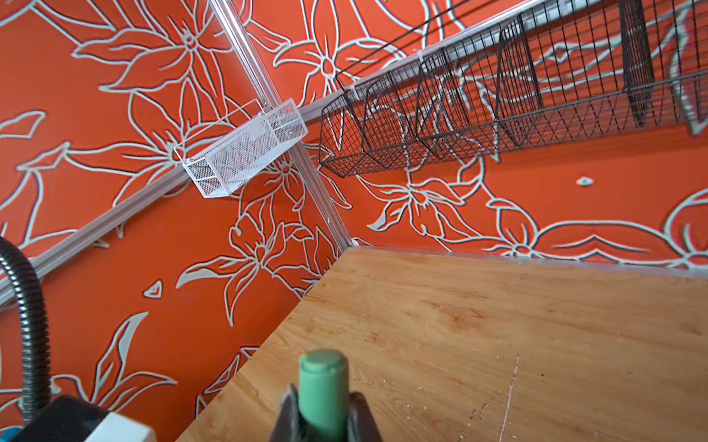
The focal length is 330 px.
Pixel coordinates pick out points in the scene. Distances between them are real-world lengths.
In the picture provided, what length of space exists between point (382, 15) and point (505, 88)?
240mm

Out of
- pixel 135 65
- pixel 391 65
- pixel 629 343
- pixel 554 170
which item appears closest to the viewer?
pixel 629 343

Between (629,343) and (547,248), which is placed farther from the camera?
(547,248)

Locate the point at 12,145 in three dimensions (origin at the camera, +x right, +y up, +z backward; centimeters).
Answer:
(-59.8, 12.3, -52.9)

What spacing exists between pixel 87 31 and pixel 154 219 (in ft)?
1.20

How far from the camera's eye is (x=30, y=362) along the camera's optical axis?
13.9 centimetres

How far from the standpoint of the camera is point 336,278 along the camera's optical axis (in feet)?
2.96

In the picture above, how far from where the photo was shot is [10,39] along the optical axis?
20.84 inches

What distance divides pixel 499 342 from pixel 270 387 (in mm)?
442

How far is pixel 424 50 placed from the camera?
0.54 m

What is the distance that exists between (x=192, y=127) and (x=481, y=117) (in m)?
0.61

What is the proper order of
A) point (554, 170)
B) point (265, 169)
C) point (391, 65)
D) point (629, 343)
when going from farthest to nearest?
point (265, 169), point (391, 65), point (554, 170), point (629, 343)

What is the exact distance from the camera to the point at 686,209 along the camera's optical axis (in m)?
0.50

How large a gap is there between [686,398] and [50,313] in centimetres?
92.9

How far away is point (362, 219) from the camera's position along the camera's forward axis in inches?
37.51

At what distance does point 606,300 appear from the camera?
52.7cm

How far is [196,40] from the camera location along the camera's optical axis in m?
0.76

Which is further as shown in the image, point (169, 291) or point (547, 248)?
point (169, 291)

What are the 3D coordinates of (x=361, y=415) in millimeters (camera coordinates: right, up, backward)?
(1, -44, -82)

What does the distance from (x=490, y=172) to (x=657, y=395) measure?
36.6 cm

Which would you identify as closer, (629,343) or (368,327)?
(629,343)

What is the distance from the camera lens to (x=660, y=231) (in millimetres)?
530

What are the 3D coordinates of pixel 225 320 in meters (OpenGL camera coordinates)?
(-0.318, -0.229, -0.790)
